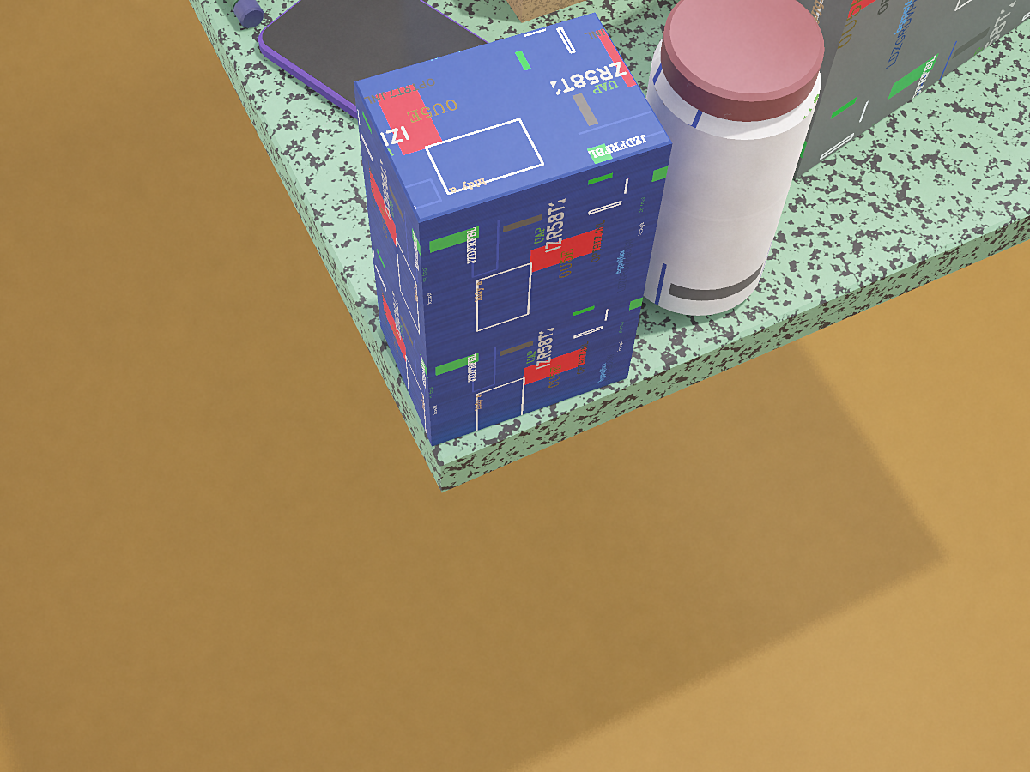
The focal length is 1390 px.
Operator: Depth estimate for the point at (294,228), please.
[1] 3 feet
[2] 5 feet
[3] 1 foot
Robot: 2
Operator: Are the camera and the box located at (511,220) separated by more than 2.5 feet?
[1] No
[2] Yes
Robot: 1
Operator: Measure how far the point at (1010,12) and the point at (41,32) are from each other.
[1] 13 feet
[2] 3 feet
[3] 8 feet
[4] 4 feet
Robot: 4
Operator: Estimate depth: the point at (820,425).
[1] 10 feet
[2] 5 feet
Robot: 2
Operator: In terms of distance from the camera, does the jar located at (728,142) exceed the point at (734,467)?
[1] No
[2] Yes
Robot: 1
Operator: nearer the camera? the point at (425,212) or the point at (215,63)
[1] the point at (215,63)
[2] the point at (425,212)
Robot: 2
